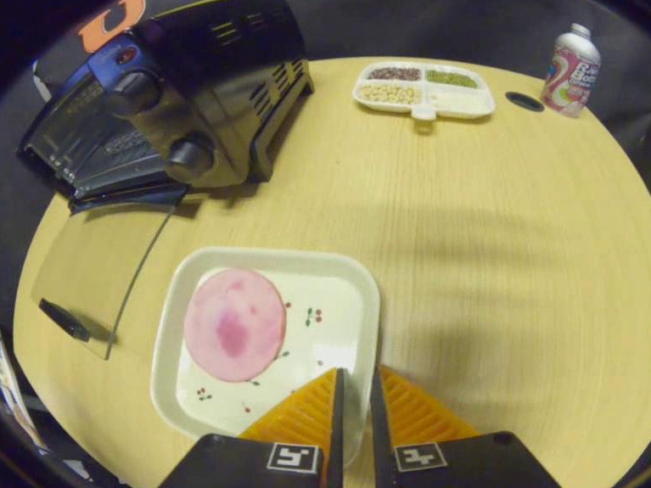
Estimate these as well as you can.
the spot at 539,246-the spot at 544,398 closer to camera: The spot at 544,398.
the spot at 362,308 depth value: 15.2 centimetres.
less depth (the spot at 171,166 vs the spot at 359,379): The spot at 359,379.
